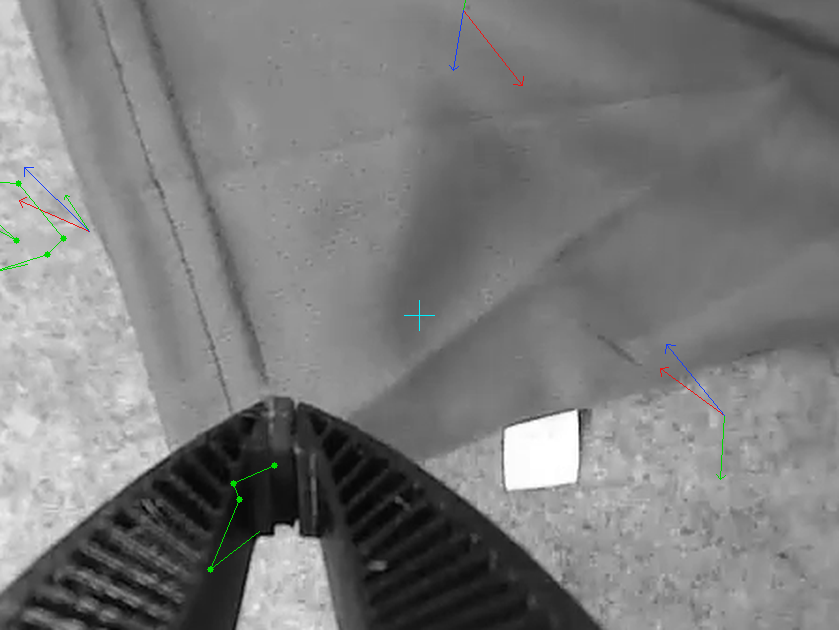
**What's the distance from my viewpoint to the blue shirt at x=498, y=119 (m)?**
0.152 m.

